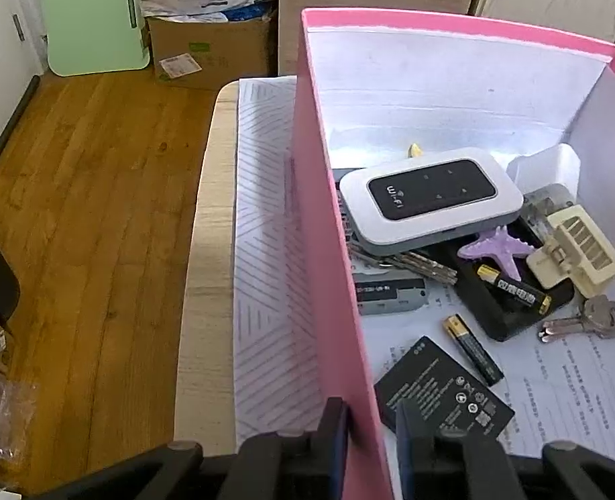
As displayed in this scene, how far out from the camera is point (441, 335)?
0.26 m

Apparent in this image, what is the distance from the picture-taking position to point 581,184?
0.32m

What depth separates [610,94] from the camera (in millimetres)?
274

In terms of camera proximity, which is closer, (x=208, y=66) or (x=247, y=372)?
(x=247, y=372)

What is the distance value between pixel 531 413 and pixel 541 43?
0.22 meters

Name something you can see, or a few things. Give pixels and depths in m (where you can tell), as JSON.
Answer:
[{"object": "white pocket Wi-Fi router", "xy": [428, 201], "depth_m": 0.271}, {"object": "pink box", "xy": [341, 295]}, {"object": "flat black battery pack", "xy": [444, 396], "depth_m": 0.234}]

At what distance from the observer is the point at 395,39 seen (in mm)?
264

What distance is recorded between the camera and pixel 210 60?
1346 mm

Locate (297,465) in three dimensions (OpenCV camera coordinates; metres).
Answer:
(-0.003, 0.042, 0.093)

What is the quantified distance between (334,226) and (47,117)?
1525 mm

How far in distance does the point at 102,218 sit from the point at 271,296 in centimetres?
102.7

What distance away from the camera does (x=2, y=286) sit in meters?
0.96

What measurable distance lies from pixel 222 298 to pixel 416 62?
17.4cm

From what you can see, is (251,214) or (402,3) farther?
(402,3)

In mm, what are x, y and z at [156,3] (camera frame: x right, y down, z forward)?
(-404, -643, 1166)

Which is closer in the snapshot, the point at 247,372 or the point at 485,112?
the point at 247,372

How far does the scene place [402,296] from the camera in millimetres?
264

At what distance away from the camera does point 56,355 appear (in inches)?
38.46
